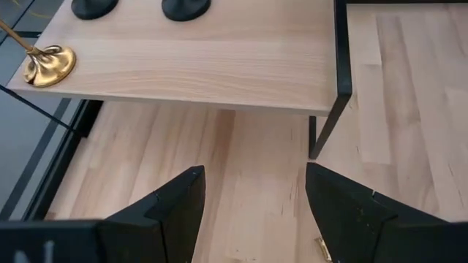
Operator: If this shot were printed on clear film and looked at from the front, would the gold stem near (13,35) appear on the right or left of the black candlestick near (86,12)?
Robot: Left
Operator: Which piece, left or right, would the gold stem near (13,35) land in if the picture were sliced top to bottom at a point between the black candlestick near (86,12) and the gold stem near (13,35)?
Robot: Left
